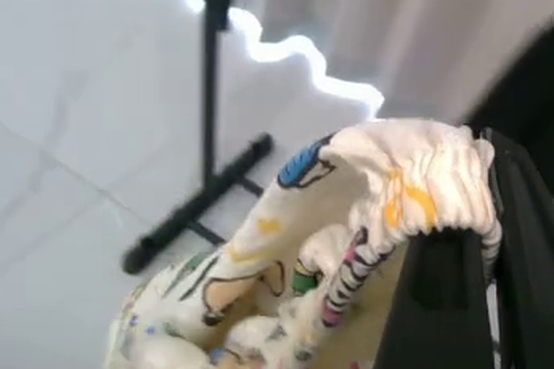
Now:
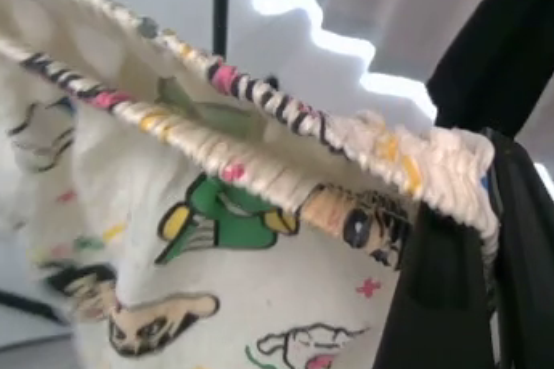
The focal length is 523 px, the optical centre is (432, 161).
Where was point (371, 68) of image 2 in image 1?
[379, 114]
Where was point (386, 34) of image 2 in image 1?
[394, 82]
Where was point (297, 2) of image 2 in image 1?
[295, 46]
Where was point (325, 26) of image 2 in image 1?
[328, 73]
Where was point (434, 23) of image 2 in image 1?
[442, 70]
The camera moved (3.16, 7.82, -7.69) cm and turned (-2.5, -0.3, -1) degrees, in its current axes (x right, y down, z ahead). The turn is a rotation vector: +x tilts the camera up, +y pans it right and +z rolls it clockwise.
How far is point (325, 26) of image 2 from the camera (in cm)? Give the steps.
In image 1: (328, 73)
Lens distortion: small
Without the rotation = (328, 73) rotated by (2.5, 0.3, 1) degrees = (332, 48)
Shift in y = 48 - 26 = 22 px
Pixels from centre = 48 - 161 = -113 px
Depth = (focal length × move down - pixels from centre × move ahead) / shift = (523 × 7.82 - (-113) × (-7.69)) / 22 = (4089.86 - 868.97) / 22 = 3220.89 / 22 = 146.4 cm
